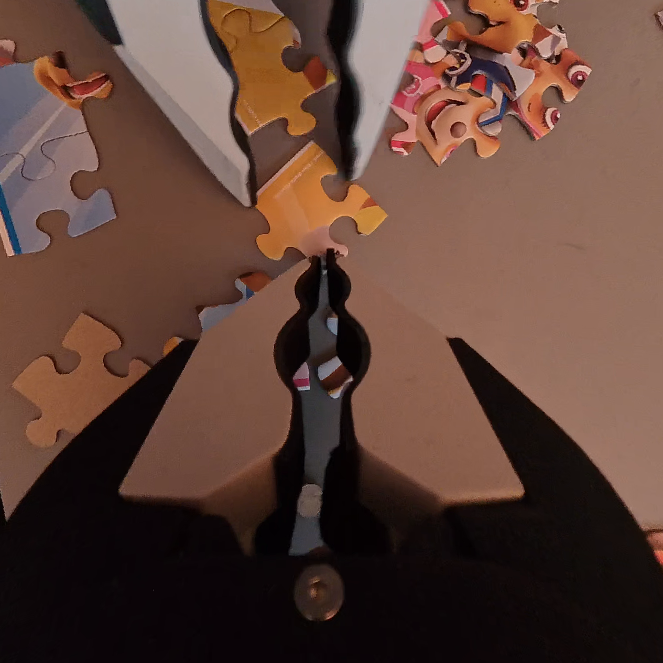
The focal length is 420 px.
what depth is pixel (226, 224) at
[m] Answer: 0.152 m
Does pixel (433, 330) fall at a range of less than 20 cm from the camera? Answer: Yep
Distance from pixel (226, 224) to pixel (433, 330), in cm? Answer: 9.2 cm
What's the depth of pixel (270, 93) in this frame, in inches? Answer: 6.0 in
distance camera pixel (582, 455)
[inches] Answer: 2.9 in
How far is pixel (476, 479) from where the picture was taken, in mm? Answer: 69 mm
